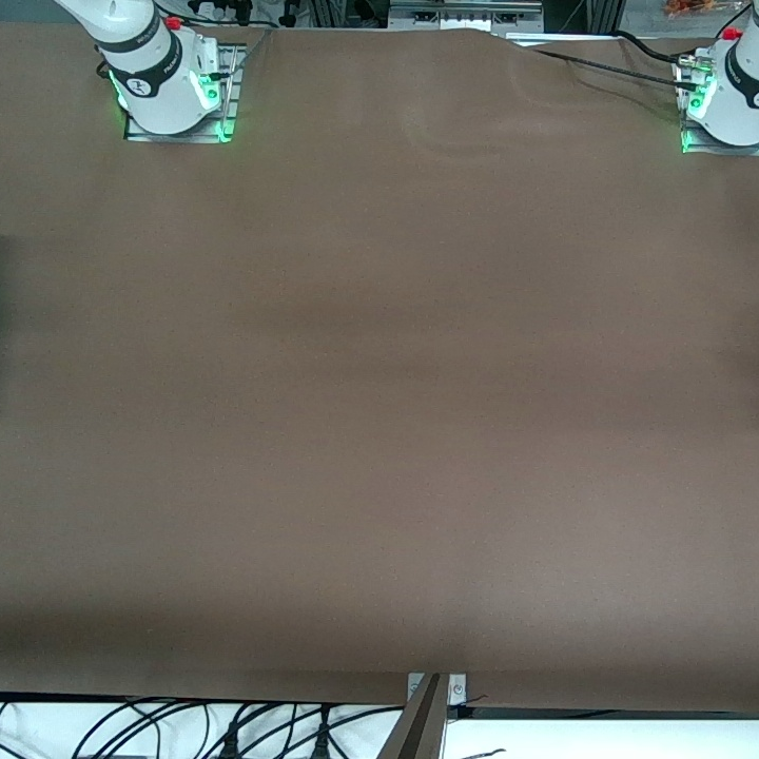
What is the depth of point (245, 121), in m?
1.264
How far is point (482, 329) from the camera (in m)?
1.134
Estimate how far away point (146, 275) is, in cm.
116.6
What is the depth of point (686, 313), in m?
1.138
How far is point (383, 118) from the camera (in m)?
1.250
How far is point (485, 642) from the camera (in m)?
0.981
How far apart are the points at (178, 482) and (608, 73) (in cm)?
105.0
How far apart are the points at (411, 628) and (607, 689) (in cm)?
28.7
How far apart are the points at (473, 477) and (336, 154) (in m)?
0.632
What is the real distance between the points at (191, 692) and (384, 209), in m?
0.812
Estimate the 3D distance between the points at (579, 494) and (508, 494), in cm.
10.7
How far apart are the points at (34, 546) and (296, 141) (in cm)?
79.4
